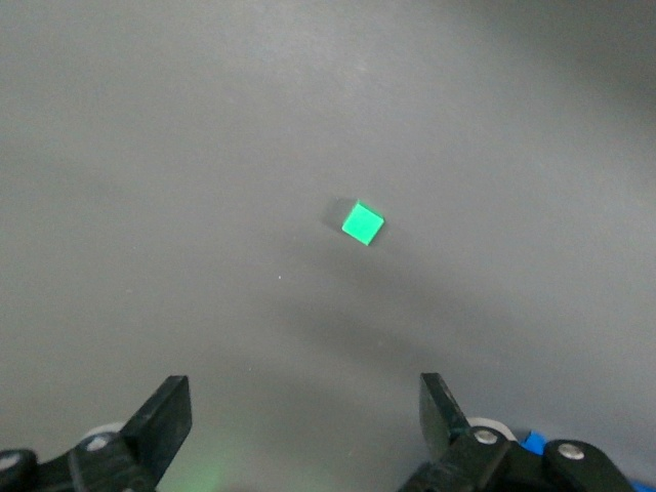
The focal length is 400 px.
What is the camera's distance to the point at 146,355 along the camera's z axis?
1.855ft

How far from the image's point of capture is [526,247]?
1.580 feet

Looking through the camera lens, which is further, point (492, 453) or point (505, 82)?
point (505, 82)

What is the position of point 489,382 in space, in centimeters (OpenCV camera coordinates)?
(21.4, 18.0, 53.6)

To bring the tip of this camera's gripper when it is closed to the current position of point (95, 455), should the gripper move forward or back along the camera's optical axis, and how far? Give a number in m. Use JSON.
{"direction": "back", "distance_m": 0.064}

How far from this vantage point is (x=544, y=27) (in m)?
0.415

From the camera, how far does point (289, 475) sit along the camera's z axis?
60.6cm

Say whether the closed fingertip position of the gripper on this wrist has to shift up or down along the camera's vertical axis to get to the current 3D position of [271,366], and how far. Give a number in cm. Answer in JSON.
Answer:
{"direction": "down", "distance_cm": 10.0}

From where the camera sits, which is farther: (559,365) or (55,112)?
(559,365)

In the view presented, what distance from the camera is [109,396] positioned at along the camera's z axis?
59.1cm

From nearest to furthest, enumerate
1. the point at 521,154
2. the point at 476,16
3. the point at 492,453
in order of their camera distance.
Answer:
the point at 492,453 < the point at 476,16 < the point at 521,154

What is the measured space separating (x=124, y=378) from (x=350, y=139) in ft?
1.540

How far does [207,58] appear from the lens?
17.71 inches

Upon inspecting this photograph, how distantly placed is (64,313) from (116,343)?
84 mm

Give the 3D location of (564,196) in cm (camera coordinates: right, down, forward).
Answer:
(27.3, -6.3, 46.1)

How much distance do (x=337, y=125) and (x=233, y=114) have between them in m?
0.124

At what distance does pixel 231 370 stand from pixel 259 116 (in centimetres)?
34.7

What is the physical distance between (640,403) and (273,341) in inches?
19.63

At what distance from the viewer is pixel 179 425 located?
0.143m

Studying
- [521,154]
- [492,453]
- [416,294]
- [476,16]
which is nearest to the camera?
[492,453]

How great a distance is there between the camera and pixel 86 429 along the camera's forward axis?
2.010ft

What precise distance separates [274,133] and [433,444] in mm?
406

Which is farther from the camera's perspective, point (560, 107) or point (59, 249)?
point (59, 249)

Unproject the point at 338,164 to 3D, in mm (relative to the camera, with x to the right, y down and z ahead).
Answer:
(9, -102, 474)

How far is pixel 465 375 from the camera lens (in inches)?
21.08

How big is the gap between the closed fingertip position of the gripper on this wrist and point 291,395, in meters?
0.429

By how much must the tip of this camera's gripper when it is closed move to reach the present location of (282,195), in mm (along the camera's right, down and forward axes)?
(-50, -130, 325)
